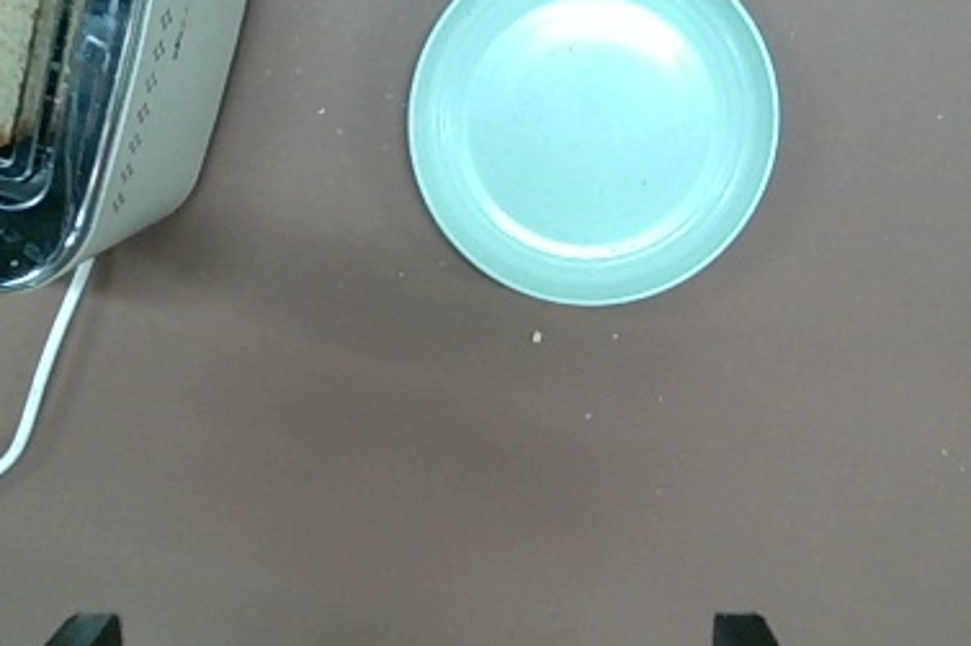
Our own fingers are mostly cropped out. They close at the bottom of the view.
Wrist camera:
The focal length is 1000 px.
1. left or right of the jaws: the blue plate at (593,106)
right
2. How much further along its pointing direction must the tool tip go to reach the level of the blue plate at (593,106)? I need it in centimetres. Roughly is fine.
40
